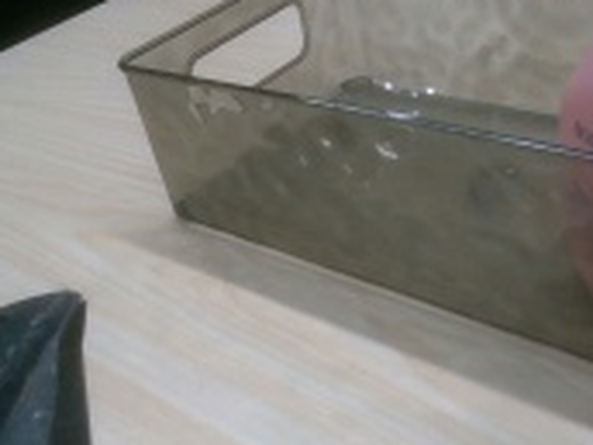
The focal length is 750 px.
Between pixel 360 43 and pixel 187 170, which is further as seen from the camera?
pixel 360 43

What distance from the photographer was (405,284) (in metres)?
0.275

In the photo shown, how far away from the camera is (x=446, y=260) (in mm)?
252

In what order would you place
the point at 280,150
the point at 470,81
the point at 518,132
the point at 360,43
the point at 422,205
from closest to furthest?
the point at 422,205 < the point at 280,150 < the point at 518,132 < the point at 470,81 < the point at 360,43

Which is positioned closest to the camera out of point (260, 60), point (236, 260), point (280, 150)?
point (280, 150)

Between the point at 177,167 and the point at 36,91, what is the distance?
0.242 meters

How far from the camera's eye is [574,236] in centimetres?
21.1

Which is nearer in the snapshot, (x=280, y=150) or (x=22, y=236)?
(x=280, y=150)

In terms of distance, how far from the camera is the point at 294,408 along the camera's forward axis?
24.3 cm

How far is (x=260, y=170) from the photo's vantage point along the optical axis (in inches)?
11.48

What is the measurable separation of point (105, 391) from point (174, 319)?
4.0 cm

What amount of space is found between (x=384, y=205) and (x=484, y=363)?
62 mm

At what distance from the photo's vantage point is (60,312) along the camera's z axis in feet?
0.293

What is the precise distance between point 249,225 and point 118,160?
13.0cm

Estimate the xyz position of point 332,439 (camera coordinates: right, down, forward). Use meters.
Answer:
(0.011, 0.068, 0.230)

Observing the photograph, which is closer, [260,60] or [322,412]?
[322,412]

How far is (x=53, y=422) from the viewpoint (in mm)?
82

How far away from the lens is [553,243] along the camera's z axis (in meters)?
0.218

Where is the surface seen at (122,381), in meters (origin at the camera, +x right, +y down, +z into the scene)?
(-0.063, 0.058, 0.271)

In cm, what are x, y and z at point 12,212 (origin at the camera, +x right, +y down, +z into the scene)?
(-14.7, -0.5, 39.1)

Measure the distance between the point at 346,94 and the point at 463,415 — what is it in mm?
239

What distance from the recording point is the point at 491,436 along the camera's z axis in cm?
21.9

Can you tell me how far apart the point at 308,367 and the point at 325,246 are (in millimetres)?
54
